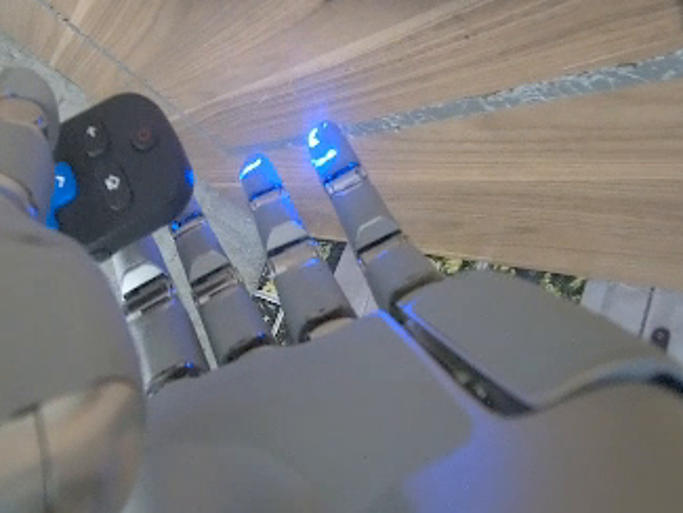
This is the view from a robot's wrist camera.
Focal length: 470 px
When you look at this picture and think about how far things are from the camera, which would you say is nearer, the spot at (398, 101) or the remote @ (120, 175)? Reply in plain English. Comparing how far the spot at (398, 101) and the remote @ (120, 175) are from the camera, the nearer is the remote @ (120, 175).
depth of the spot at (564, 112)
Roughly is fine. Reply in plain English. From the lens, the spot at (564, 112) is about 0.33 meters away.
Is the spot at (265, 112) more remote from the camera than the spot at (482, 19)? yes
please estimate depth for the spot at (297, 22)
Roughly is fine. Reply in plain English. The camera sees the spot at (297, 22) at a depth of 0.35 meters.
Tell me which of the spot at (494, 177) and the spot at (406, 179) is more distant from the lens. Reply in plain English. Of the two, the spot at (494, 177) and the spot at (406, 179), the farther is the spot at (406, 179).
